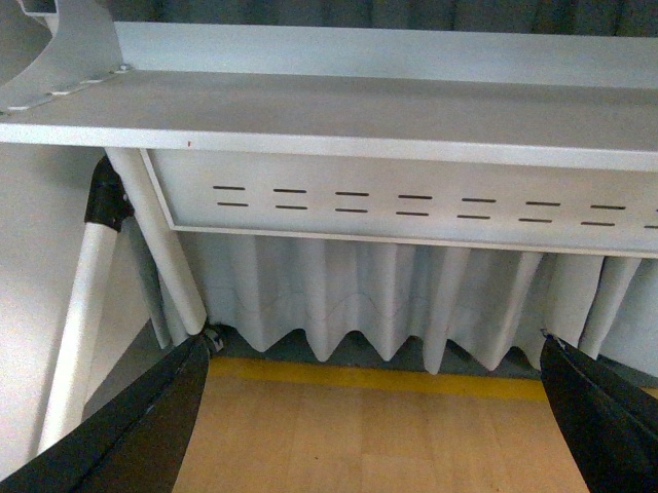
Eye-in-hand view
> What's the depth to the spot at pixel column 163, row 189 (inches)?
about 20.2 inches
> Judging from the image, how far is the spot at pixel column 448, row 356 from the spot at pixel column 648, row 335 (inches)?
about 13.3 inches
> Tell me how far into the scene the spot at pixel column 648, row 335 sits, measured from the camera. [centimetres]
about 69.5 centimetres
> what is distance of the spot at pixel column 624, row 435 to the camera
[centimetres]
about 7.3 centimetres
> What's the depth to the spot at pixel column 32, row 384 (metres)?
about 0.510 metres
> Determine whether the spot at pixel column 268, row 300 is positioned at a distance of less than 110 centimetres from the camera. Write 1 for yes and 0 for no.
1
